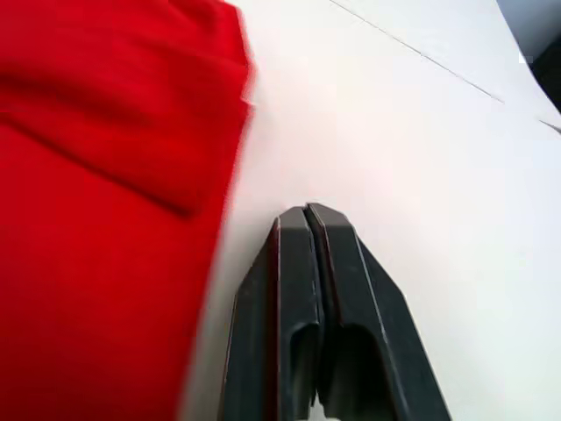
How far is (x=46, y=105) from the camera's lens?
9.1 cm

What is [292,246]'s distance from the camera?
0.224 feet

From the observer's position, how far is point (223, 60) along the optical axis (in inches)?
4.23

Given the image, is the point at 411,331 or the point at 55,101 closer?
the point at 411,331

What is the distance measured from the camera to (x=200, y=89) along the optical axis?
10.1 centimetres

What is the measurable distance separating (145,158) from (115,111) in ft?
0.052

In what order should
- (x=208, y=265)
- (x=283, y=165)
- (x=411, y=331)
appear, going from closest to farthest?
(x=411, y=331)
(x=208, y=265)
(x=283, y=165)

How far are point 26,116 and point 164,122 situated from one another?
3.5 centimetres

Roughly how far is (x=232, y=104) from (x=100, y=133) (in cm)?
3.7

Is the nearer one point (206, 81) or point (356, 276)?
point (356, 276)

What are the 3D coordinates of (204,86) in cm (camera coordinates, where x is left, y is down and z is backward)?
(2.3, -3.6, -10.2)

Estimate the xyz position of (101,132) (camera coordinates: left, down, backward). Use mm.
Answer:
(48, -20, -92)

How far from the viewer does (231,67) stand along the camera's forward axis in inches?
4.26

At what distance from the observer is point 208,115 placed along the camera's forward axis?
0.099 meters

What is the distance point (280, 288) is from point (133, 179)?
0.052 m

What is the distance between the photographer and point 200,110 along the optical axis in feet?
0.324

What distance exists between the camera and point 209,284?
82mm

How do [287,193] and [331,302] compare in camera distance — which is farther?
[287,193]

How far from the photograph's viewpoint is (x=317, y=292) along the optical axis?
6.1 centimetres

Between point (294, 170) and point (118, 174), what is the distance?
5.5 cm

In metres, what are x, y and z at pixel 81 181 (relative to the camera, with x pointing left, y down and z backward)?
(0.050, -0.007, -0.086)

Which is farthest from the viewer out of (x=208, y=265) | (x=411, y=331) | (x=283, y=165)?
(x=283, y=165)
